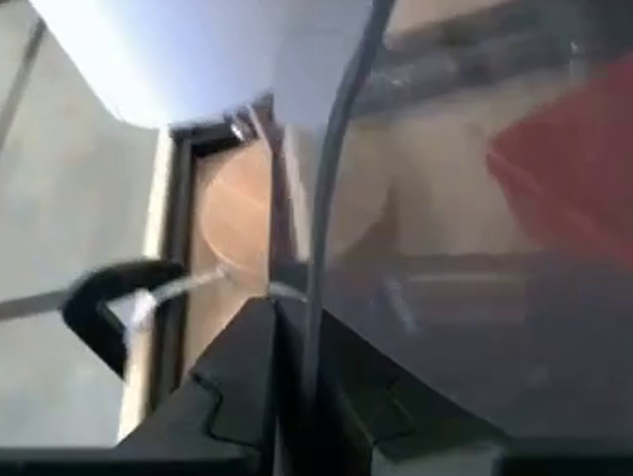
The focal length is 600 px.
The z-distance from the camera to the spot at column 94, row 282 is 39cm.
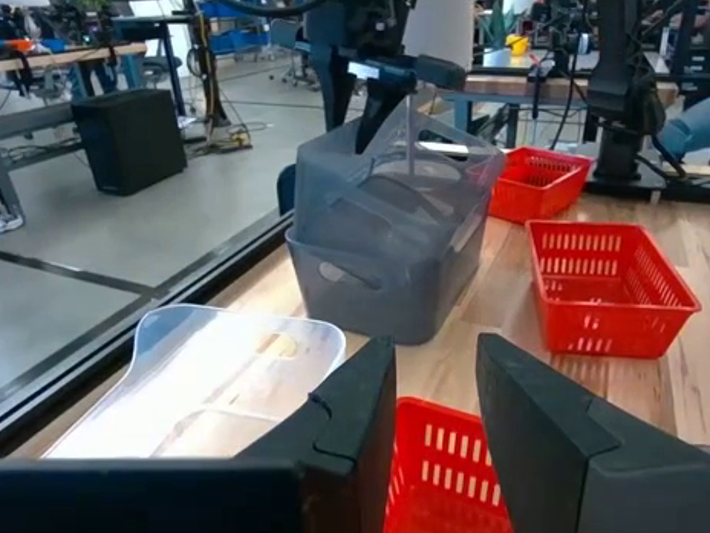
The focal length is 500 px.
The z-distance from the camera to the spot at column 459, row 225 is 40cm.
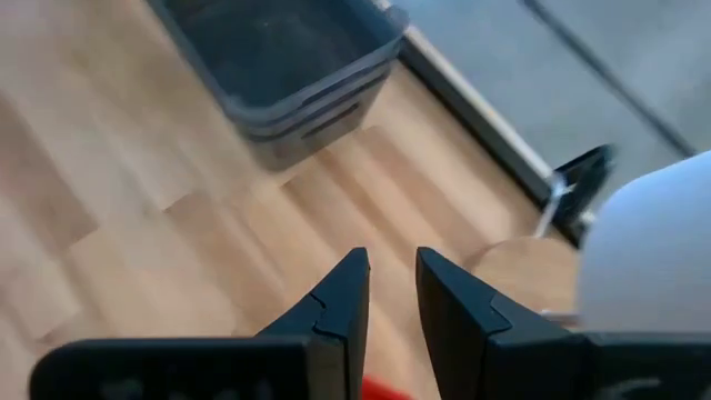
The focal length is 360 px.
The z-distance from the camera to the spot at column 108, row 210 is 30cm.
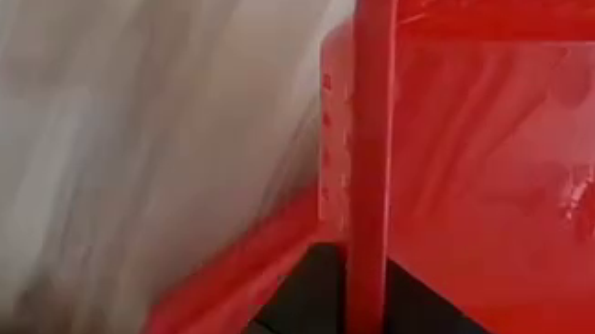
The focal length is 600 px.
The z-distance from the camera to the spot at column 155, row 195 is 27cm.
